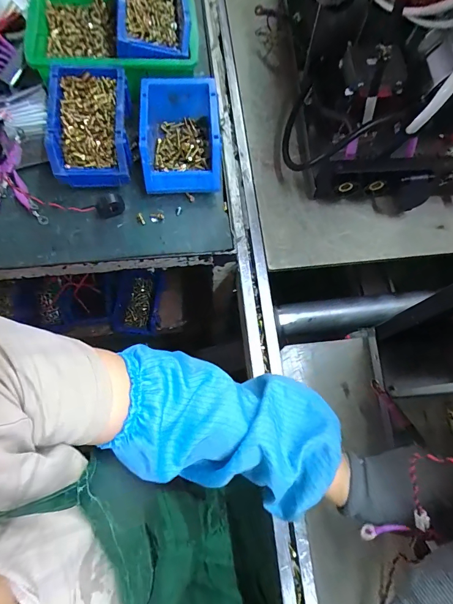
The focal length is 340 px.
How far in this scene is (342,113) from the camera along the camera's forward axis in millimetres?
516

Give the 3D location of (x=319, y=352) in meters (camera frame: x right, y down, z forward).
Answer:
(0.128, 0.070, 0.472)

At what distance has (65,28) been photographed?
546mm

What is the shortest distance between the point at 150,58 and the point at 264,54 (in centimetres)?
25.8

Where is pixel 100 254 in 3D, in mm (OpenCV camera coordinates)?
(-180, -68, 487)

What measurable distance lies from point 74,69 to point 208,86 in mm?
196

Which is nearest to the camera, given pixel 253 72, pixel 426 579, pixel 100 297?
pixel 426 579

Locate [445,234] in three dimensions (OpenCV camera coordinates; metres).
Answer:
(0.338, -0.104, 0.528)

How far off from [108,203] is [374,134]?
0.438 meters

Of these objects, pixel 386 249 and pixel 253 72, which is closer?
pixel 386 249

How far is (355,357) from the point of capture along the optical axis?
1.544ft

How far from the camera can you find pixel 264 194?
554 mm

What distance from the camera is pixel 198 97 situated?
517 millimetres

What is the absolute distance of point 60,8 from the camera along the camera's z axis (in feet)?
1.760

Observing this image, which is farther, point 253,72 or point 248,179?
point 253,72

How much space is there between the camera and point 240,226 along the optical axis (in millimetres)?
536

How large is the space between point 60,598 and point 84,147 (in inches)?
19.22

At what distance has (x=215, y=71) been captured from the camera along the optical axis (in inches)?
24.73

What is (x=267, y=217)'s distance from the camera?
21.21 inches

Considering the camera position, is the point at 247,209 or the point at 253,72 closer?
the point at 247,209

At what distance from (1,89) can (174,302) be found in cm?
52.3

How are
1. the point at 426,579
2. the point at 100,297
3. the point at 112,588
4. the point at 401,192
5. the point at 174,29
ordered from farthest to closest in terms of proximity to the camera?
the point at 100,297 → the point at 174,29 → the point at 401,192 → the point at 426,579 → the point at 112,588

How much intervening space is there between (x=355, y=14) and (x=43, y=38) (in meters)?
0.462
